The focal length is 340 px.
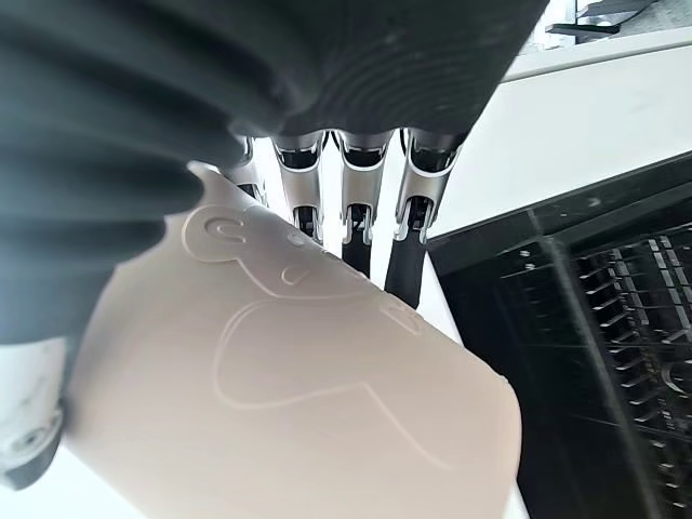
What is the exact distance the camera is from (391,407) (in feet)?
0.29

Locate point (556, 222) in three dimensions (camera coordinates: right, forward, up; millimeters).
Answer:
(186, 282, 46)

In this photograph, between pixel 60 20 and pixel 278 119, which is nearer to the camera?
pixel 60 20

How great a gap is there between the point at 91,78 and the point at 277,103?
0.03 meters

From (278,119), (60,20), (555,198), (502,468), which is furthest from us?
(555,198)

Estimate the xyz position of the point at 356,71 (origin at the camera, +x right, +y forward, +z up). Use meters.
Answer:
(0.005, 0.061, 0.037)

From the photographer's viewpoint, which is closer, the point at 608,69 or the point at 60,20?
the point at 60,20

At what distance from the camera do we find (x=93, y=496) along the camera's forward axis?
0.06 meters

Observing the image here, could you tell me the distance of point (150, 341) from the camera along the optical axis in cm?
7.7

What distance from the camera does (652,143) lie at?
0.31 metres

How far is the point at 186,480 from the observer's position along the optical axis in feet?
0.23

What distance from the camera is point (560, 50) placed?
0.32 m

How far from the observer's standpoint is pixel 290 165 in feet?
0.35

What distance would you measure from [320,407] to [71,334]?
0.172 feet

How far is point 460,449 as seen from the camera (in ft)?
0.29

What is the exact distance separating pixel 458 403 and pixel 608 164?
0.32 m

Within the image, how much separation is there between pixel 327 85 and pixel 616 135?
0.37 meters

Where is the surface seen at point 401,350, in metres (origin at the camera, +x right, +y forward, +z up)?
(0.020, 0.095, -0.020)

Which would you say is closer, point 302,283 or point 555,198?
point 302,283

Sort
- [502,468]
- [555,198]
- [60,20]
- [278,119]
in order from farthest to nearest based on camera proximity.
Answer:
[555,198] > [502,468] > [278,119] > [60,20]

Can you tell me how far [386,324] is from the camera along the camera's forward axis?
3.82 inches

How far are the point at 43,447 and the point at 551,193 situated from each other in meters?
0.34
